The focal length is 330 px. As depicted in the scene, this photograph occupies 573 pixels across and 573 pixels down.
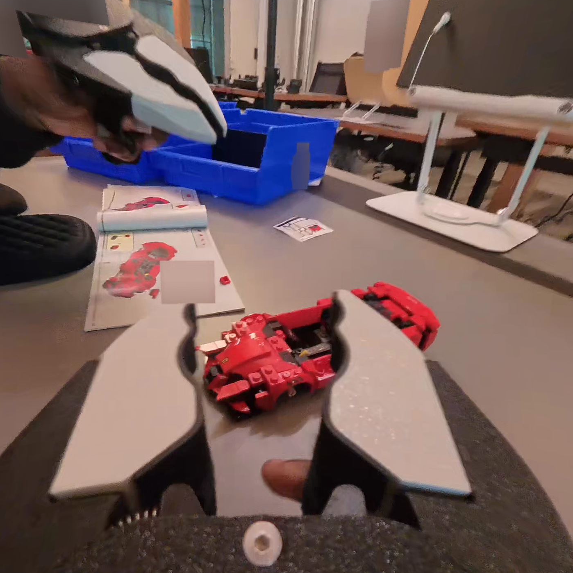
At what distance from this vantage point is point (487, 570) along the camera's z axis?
49 mm

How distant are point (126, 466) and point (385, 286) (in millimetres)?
248

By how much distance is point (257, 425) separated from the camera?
189 millimetres

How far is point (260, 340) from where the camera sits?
0.213 metres

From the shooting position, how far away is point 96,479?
0.187ft

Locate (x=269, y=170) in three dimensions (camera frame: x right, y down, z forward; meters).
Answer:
(-0.026, -0.161, 0.486)

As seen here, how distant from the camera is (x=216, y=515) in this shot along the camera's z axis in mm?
144

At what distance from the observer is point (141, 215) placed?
39.2 cm

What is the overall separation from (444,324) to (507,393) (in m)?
0.078

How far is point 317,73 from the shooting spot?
3.554 metres

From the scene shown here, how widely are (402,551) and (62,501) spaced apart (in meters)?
0.058

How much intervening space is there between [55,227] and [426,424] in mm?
398

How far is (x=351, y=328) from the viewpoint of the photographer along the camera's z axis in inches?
4.13

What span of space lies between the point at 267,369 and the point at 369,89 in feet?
7.154

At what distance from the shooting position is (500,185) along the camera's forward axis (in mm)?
2451

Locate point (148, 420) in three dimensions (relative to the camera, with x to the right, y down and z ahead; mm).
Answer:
(-31, 30, 69)

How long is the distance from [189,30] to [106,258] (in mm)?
5916

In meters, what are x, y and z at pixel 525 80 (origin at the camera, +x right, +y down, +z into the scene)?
(0.277, -0.237, 0.428)
